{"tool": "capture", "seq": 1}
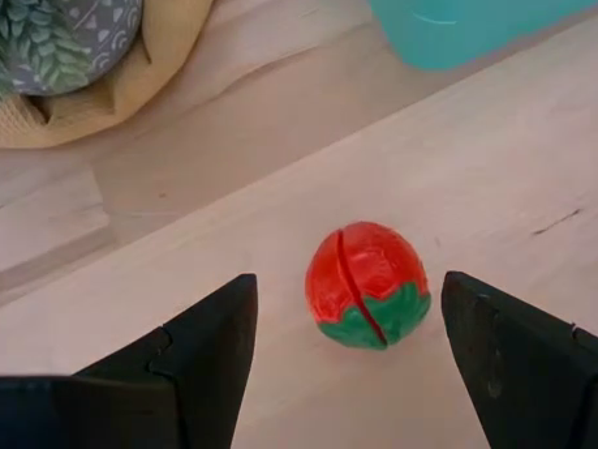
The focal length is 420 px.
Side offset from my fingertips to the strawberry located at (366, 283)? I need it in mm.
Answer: Right by 12 millimetres.
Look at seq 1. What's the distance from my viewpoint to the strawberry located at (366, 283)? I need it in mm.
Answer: 143 millimetres.
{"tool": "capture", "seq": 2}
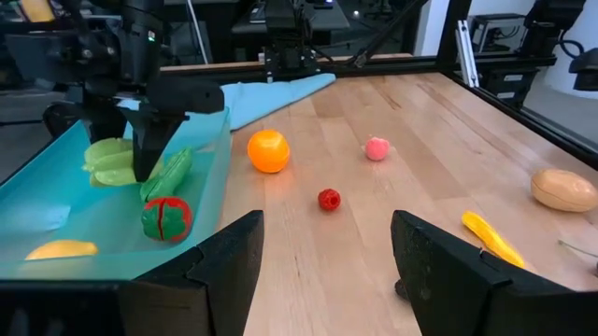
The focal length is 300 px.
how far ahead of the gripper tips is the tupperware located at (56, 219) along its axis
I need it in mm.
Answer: 187 millimetres.
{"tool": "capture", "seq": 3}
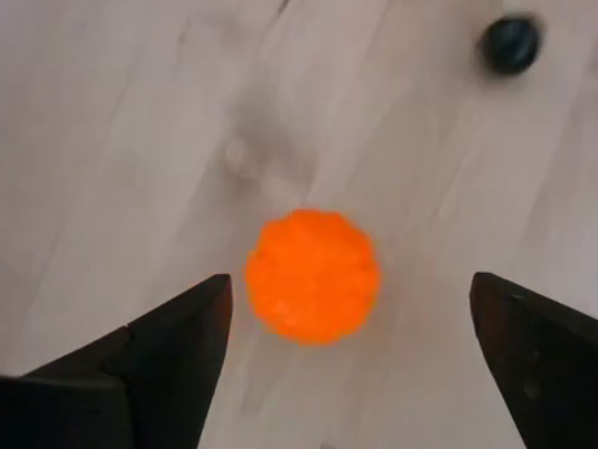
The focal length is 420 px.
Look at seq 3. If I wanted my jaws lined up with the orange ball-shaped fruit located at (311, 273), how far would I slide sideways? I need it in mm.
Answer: Left by 7 millimetres.
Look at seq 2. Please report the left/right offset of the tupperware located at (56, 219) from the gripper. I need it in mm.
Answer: Left by 275 millimetres.
